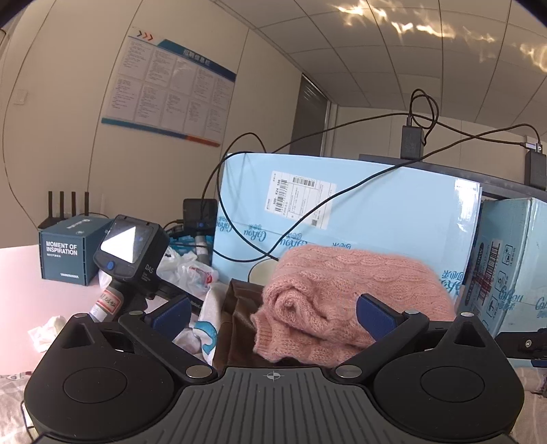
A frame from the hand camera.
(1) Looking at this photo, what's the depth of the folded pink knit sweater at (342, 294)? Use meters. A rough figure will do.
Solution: ~0.22 meters.
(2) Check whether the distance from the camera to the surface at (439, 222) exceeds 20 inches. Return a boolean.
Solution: False
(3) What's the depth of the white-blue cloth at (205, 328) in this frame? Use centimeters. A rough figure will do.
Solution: ~25 centimeters.
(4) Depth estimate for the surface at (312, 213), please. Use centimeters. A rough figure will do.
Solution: ~41 centimeters.
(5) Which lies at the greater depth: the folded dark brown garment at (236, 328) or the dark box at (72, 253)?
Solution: The dark box.
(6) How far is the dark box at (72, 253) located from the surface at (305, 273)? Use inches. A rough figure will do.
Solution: ~17 inches.
